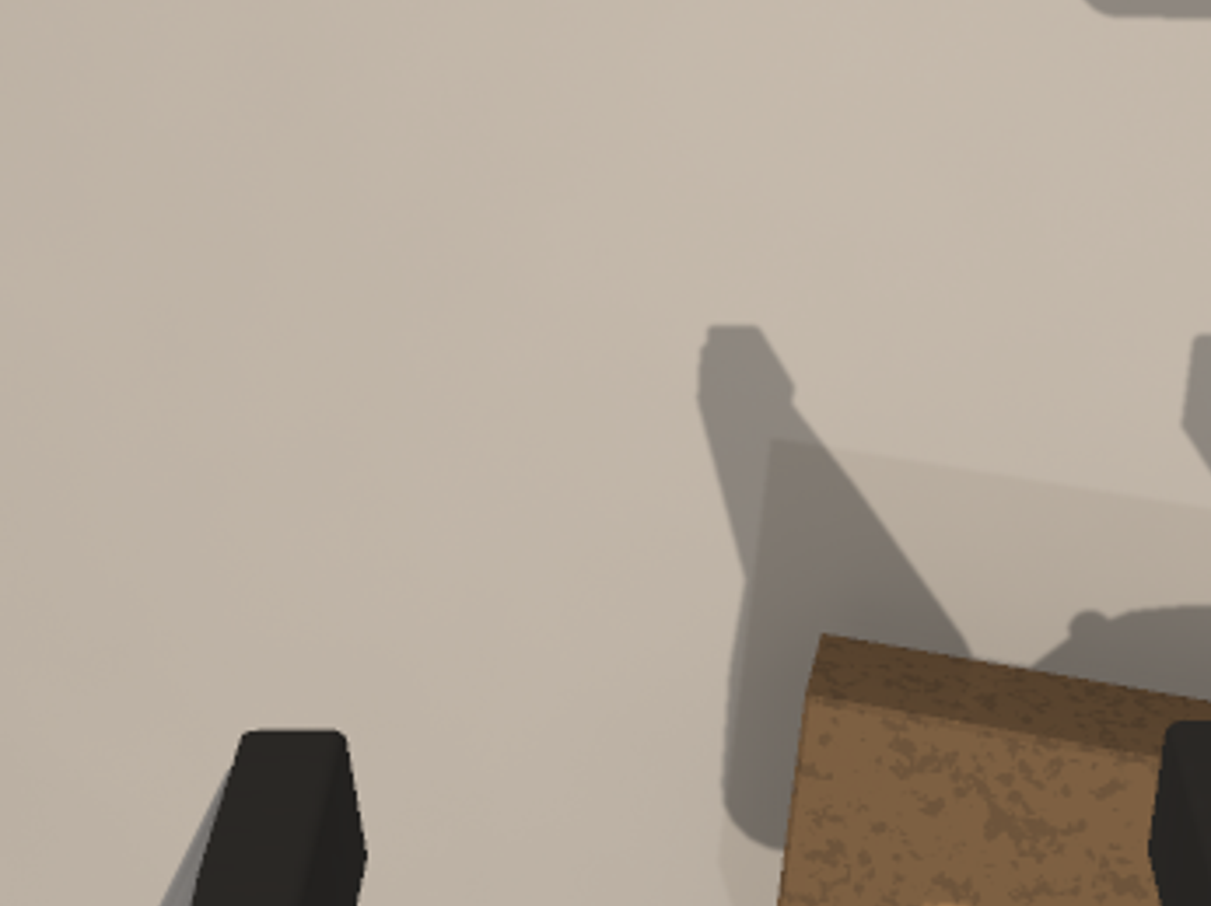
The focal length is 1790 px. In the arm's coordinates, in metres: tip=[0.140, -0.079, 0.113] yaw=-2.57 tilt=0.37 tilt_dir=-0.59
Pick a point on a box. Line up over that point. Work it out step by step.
Box: pixel (1041, 893)
Spot straight below the gripper: (886, 346)
Gap right in the picture ≈ 0.021 m
Gap up in the picture ≈ -0.065 m
Picture right, in the arm's axes = (cos(yaw), sin(yaw)) = (cos(-2.57), sin(-2.57)) = (-0.841, -0.541)
Picture up, in the arm's axes = (-sin(yaw), cos(yaw)) = (0.541, -0.841)
Move = gap right × picture right + gap up × picture up = 0.021 × (-0.841, -0.541) + (-0.065) × (0.541, -0.841) = (-0.053, 0.043) m
New position = tip + move = (0.140, -0.079) + (-0.053, 0.043) = (0.087, -0.036) m
Distance to move = √((-0.053)² + 0.043²) = 0.068 m
Already lined up (within 0.02 m)? 0.068 ≥ 0.02, so no
